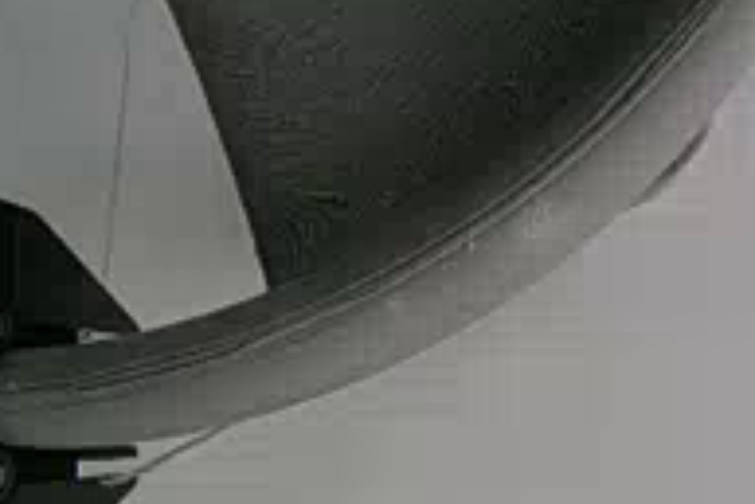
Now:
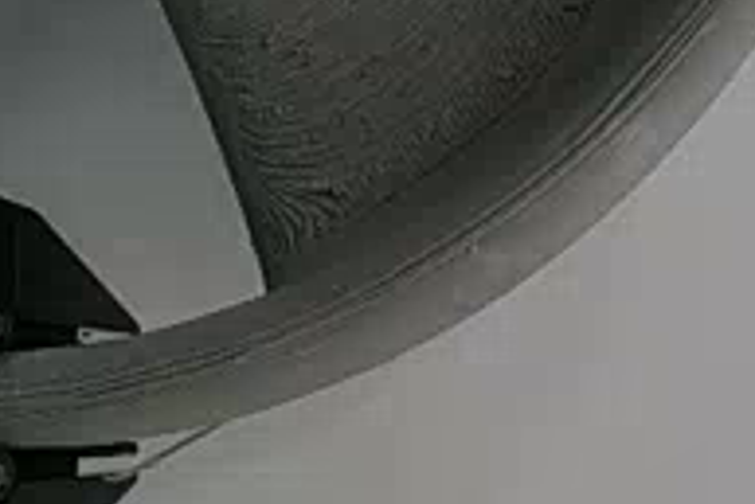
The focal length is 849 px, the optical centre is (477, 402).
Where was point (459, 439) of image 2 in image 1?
out of view
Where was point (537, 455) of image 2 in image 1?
out of view
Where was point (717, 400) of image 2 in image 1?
out of view
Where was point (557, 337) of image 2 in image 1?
out of view
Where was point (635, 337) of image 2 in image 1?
out of view
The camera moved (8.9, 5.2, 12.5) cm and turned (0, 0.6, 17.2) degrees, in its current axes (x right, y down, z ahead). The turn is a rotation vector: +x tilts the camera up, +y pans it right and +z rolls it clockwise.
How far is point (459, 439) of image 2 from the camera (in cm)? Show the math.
Match in image 1: out of view, so can't triangulate
Depth ~ 22.1 cm
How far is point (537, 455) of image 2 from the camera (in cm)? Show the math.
Match in image 1: out of view, so can't triangulate
Depth ~ 22.0 cm
